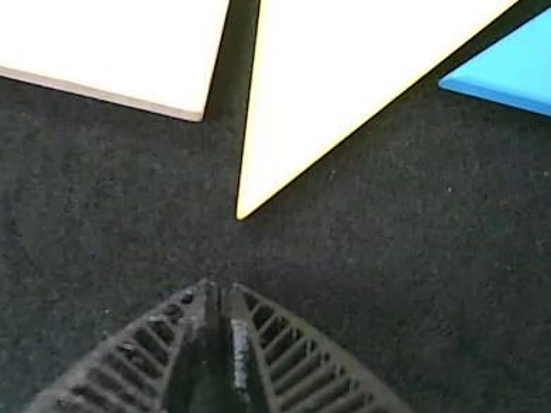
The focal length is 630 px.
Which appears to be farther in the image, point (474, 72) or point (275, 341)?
point (474, 72)

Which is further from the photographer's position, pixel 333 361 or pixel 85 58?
pixel 85 58

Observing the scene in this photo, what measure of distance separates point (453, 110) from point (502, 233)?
0.03 metres

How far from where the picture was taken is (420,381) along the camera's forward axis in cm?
13.7

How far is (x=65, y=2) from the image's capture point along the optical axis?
0.14 metres

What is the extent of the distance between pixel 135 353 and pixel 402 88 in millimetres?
76

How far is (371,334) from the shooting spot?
137 millimetres

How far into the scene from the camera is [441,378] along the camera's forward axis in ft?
0.45

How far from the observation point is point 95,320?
133mm

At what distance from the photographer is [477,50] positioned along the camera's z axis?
5.59 inches

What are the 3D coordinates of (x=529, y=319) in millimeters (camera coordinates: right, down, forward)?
(56, 25, 140)

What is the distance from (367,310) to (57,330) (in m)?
0.07

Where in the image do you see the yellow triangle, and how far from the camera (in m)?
[369, 21], 0.136 m

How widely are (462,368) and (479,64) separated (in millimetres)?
66

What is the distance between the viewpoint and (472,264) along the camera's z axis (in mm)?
140

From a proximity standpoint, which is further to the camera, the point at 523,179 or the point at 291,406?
the point at 523,179

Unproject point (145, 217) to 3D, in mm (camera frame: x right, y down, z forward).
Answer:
(-28, 2, 136)

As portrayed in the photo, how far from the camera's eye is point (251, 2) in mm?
141
